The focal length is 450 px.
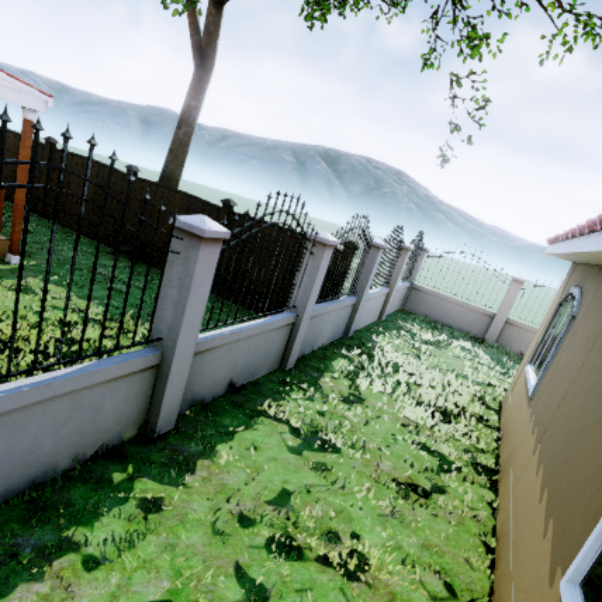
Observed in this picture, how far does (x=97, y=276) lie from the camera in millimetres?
9389

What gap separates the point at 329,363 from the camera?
874 centimetres

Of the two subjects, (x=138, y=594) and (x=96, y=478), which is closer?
(x=138, y=594)

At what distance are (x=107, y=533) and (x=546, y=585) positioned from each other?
322 centimetres

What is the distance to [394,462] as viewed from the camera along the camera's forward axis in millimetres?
5880

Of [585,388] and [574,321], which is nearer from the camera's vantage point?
[585,388]

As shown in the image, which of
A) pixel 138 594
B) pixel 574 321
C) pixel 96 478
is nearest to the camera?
pixel 138 594

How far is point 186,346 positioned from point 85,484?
1596 mm

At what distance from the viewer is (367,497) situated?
16.2 ft

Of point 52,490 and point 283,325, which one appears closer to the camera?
point 52,490

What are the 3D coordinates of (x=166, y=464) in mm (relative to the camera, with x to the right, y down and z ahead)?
(-1366, 1659, 4346)

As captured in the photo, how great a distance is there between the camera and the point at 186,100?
11.4 meters

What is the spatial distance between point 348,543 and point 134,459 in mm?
2223

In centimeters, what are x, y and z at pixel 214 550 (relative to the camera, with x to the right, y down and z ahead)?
(-72, 206, 352)

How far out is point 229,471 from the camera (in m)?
4.57

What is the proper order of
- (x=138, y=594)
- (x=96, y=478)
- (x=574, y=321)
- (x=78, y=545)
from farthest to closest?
(x=574, y=321) > (x=96, y=478) > (x=78, y=545) > (x=138, y=594)

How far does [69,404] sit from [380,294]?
10.1 m

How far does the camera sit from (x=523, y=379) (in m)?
8.32

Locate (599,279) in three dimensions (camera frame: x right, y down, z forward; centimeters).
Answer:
(379, -25, 606)

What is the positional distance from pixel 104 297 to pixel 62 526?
5689mm

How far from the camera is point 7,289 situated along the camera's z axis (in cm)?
726

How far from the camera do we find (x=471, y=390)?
9.78 metres

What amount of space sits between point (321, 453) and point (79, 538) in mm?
2994
